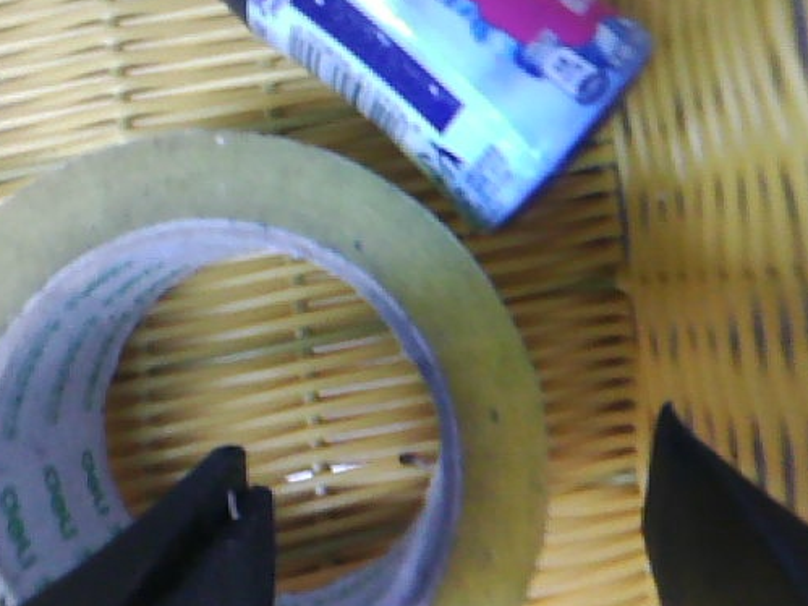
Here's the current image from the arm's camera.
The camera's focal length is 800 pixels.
(1) If you cut the photo in half but wanted to keep the part of the yellow basket at x=744, y=258, which half would you keep, left or right?
Solution: Right.
(2) From the camera's view, to which side is the gripper displaced from the tape at x=34, y=307, right or left?
Solution: Right.
(3) With pixel x increasing to the right, is the tape at x=34, y=307's x-coordinate minus the image centre's x positive or negative?
Solution: Negative.
